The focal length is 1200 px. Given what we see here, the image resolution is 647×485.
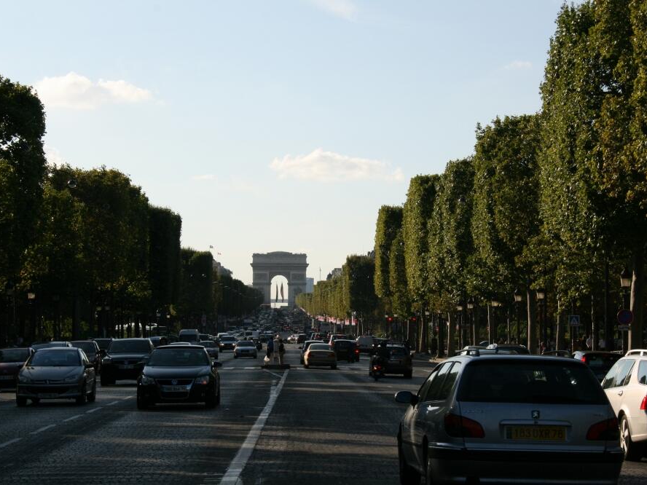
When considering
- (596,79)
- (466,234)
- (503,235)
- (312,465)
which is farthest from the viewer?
(466,234)

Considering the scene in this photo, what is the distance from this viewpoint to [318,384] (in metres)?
44.2

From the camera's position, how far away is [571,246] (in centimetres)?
4245

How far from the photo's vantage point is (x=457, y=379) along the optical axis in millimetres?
11459

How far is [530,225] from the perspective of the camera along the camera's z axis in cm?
5754

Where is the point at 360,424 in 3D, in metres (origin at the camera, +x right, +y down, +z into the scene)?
(0.74, 3.66, 24.17)

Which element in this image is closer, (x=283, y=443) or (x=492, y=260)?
(x=283, y=443)

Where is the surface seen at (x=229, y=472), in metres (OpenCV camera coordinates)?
(-1.17, 2.86, 14.96)

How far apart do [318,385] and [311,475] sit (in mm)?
28930

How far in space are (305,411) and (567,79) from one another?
704 inches

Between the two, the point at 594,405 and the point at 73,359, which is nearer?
the point at 594,405

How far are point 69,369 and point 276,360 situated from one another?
37557 mm

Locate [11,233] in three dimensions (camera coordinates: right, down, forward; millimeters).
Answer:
(-14401, -420, 55433)

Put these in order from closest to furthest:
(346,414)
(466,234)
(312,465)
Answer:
1. (312,465)
2. (346,414)
3. (466,234)

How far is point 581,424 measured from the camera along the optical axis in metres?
11.1

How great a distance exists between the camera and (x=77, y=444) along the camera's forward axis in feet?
63.0

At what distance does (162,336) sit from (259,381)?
33922 millimetres

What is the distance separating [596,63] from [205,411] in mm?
18515

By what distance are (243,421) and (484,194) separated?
38814 mm

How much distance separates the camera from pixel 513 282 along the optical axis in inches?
2371

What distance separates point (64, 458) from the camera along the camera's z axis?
55.6 feet

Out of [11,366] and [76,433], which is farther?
[11,366]

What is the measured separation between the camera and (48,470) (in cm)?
1543
